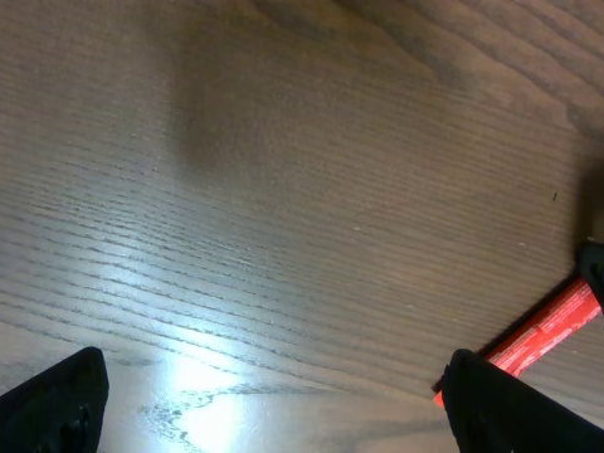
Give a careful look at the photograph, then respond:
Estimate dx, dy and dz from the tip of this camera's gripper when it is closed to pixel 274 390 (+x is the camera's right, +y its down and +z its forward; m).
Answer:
(-0.008, 0.061, 0.140)

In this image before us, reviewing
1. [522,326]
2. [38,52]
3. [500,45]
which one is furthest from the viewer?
[522,326]

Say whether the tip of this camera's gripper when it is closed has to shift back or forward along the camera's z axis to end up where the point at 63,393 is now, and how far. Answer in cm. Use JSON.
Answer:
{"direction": "back", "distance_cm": 1.7}

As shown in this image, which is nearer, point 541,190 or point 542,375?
point 541,190

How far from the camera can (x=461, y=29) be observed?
0.206m

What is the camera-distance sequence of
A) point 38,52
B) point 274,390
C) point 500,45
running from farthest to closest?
point 274,390
point 500,45
point 38,52

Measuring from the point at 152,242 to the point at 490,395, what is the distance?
0.165m

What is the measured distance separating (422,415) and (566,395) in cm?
10.2

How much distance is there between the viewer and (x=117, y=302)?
0.666 feet

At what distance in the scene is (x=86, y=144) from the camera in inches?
7.17

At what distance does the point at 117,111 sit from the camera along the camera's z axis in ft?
0.596

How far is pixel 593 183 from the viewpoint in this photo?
24.4 centimetres

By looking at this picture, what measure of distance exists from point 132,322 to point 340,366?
119 mm

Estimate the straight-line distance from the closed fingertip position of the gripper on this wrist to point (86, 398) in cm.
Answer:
4.1

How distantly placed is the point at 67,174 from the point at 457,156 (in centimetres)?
19.6

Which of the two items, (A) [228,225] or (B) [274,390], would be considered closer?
(A) [228,225]

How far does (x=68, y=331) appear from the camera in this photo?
20.1 cm

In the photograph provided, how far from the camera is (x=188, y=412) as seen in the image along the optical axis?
22.7 cm

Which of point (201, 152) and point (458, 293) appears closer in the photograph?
point (201, 152)

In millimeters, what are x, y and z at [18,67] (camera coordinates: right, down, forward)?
(-124, -70, 169)

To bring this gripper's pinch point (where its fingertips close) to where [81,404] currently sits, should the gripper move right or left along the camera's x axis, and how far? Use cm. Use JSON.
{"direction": "left", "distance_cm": 4.0}

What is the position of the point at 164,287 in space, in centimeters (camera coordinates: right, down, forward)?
(-7.1, 3.1, 20.6)

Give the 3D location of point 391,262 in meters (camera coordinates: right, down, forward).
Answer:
(0.049, 0.020, 0.230)

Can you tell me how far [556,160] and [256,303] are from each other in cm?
18.4

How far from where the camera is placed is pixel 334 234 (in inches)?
8.61

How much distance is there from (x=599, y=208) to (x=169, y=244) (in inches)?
9.66

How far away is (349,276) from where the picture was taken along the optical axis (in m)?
0.227
